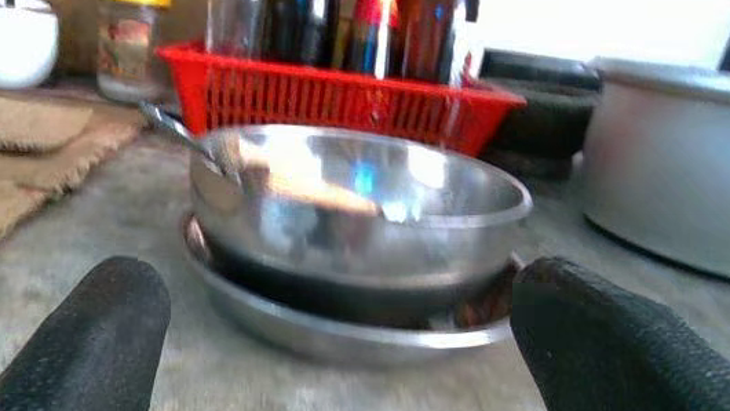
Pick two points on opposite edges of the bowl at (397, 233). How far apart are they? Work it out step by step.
Real span ≈ 13.3 cm
Edges: (191, 198), (512, 253)
Span in pixels = √((512 − 191)² + (253 − 198)²) = 326 px
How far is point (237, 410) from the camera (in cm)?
18.5
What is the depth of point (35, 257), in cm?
26.4
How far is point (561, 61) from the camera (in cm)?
66.9
